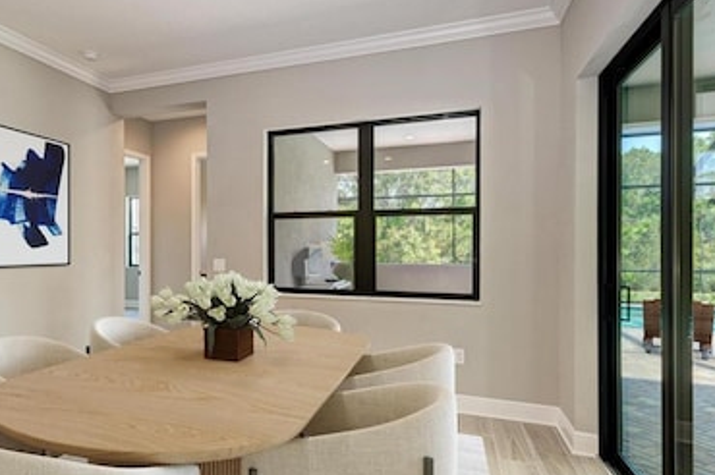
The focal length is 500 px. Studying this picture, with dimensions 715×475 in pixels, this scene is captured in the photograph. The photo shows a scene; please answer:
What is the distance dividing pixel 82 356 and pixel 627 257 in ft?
9.01

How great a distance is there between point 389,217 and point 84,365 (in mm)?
2615

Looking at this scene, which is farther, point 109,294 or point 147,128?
point 147,128

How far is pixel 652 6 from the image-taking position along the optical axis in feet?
7.63

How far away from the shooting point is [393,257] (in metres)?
3.96

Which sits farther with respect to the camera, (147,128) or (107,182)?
(147,128)

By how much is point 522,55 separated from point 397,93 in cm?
86

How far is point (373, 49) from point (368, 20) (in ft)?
1.20

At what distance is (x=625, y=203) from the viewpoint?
2.88 meters

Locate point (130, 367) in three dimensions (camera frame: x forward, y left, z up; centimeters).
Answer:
(179, 89, -50)

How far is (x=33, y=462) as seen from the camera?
0.91 m

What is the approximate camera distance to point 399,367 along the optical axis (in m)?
2.08

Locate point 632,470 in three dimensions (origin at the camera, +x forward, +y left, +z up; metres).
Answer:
(2.75, -1.35, -1.18)

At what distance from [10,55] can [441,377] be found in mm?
3772

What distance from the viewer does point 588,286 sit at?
3.10 meters

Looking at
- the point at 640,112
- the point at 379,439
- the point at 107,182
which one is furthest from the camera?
the point at 107,182

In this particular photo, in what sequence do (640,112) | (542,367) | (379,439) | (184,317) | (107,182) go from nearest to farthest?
(379,439) < (184,317) < (640,112) < (542,367) < (107,182)

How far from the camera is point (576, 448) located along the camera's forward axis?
309 cm

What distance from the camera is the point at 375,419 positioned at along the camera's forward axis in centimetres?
170

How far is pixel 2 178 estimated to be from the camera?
10.8 feet

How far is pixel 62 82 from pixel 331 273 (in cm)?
280

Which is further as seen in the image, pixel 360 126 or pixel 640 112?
pixel 360 126

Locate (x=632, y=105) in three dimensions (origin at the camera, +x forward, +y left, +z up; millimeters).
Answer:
(2808, -1354, 670)
